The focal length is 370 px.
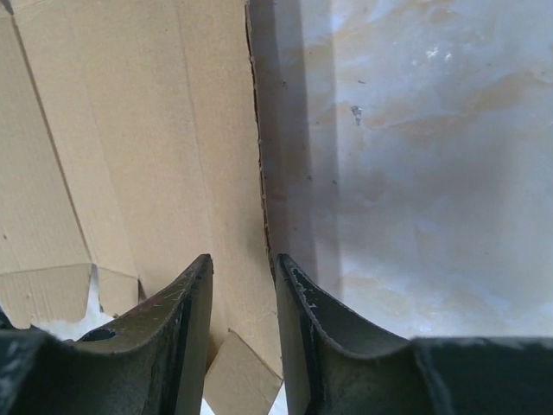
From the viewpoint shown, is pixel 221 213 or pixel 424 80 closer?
pixel 424 80

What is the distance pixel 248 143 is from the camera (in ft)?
0.471

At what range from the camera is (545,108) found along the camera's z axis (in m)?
0.103

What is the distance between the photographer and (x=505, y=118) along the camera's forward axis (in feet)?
0.356

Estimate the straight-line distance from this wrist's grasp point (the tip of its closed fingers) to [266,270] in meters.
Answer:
0.018

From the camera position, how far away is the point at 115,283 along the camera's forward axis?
0.832 feet

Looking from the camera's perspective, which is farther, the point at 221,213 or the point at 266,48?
the point at 221,213

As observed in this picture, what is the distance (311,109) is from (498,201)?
68 millimetres

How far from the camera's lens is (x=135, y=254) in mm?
228

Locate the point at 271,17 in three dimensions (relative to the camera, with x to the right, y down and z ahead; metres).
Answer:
(-0.002, -0.068, 0.134)

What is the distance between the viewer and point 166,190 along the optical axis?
18.4cm

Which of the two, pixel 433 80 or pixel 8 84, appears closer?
pixel 433 80

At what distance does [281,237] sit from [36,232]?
189 mm

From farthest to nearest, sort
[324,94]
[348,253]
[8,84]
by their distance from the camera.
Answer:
1. [8,84]
2. [348,253]
3. [324,94]

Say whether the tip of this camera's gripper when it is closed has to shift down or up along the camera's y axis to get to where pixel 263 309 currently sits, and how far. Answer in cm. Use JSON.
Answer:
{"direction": "down", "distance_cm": 2.6}

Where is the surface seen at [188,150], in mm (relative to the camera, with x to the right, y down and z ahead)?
(-39, -25, 163)

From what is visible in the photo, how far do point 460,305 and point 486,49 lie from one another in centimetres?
8.6

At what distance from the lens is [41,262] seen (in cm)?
26.2

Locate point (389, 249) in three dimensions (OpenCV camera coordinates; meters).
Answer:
(0.043, 0.016, 0.144)

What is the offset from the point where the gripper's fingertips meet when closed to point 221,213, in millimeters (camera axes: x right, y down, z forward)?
(-12, -19, 16)

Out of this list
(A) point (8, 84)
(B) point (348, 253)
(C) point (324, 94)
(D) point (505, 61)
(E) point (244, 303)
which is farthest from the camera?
(A) point (8, 84)

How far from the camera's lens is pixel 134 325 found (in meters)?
0.077

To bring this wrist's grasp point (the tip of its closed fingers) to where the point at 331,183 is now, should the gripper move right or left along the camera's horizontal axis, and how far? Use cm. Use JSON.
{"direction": "right", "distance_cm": 3.4}

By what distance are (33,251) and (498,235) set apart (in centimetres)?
28.3

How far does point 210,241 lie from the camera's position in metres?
0.177

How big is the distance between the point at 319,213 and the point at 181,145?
68 mm

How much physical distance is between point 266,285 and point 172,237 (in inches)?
2.42
